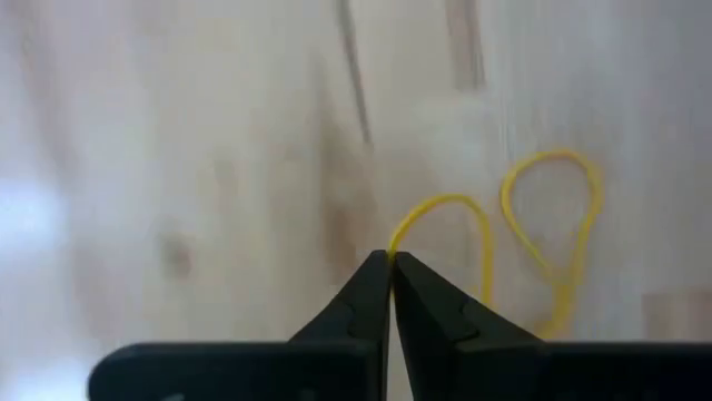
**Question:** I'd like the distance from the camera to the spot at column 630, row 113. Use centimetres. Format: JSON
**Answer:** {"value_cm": 12.2}

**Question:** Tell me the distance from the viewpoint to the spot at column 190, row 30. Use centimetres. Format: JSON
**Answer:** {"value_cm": 13.1}

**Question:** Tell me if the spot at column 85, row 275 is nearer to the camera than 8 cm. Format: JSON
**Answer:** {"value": false}

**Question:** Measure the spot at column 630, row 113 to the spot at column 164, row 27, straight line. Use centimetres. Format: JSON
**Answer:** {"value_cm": 16.8}

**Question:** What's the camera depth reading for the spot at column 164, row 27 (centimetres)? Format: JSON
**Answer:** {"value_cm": 13.1}

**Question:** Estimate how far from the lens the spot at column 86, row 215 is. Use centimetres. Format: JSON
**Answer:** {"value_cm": 14.1}

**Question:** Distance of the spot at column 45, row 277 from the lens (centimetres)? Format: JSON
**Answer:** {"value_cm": 14.5}

